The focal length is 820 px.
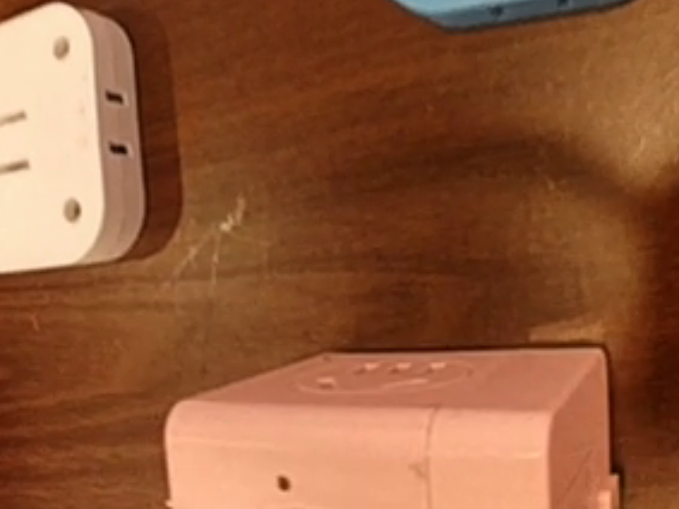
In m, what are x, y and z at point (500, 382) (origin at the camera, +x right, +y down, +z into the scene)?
(0.024, 0.019, 0.120)

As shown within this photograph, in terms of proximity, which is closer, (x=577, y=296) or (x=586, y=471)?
(x=586, y=471)

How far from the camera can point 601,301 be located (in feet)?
0.494

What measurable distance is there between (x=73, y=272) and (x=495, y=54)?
4.79 inches

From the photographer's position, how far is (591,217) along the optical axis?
150 mm

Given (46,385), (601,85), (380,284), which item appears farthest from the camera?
(46,385)

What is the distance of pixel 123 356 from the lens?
0.201 metres

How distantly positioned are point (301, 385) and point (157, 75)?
0.327 feet

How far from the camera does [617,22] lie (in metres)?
0.146

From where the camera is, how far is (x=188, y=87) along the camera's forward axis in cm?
18.9

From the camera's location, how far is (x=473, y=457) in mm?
98

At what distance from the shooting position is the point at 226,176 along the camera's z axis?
185mm

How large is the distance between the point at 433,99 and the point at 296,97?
32mm

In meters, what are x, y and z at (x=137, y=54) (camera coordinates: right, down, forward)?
(-0.051, -0.049, 0.195)

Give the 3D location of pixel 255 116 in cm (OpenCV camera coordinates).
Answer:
(-1.9, -3.1, 18.1)

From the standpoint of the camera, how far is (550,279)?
15.5 centimetres

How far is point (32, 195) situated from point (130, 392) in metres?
0.055

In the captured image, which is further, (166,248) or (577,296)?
(166,248)

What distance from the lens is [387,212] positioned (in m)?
0.169

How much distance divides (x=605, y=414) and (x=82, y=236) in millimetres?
121

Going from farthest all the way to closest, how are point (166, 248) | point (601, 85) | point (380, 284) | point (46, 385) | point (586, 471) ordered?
1. point (46, 385)
2. point (166, 248)
3. point (380, 284)
4. point (601, 85)
5. point (586, 471)

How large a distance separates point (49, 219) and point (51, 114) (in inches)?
1.01

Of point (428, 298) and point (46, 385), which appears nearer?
point (428, 298)
